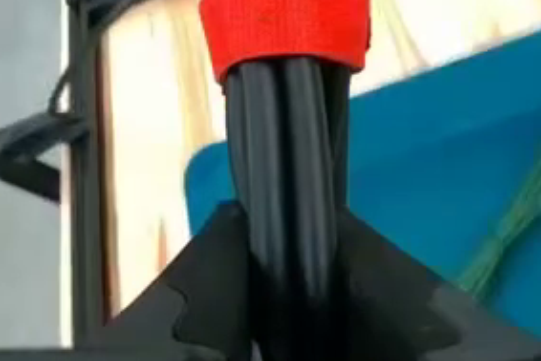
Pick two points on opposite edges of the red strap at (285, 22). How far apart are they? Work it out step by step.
Physical span ≈ 2.5 cm
Opposite edges: (202, 29), (370, 15)
Span in the image = √((370 − 202)² + (29 − 15)²) = 169 px
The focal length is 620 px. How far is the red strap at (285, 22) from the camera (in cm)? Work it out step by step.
Depth = focal length × physical span ÷ span in the image = 620 × 2.5 ÷ 169 = 9.2 cm
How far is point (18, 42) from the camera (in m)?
1.936
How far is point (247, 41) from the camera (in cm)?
8.8
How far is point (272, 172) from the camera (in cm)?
8.7
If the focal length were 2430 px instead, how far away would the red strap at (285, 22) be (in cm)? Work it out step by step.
Depth = focal length × physical span ÷ span in the image = 2430 × 2.5 ÷ 169 = 35.9 cm
